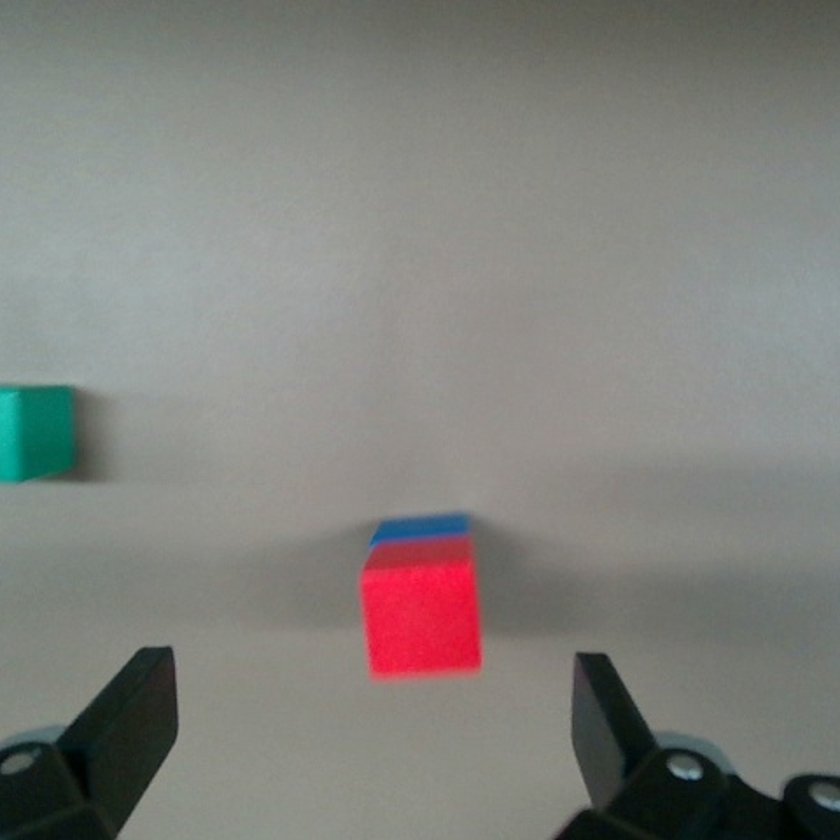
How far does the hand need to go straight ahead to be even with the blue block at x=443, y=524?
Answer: It's 19.9 centimeters.
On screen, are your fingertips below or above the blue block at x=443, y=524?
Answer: In the 2D image, the fingertips are below the blue block at x=443, y=524.
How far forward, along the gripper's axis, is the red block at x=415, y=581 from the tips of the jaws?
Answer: 12.6 centimeters along the approach axis.
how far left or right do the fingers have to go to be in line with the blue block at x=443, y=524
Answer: Roughly 2.2 centimeters to the right.
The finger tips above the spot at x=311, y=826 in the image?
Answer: Yes.
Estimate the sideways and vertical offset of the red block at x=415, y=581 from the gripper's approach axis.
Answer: Go 0.7 centimeters to the right and 2.3 centimeters down.
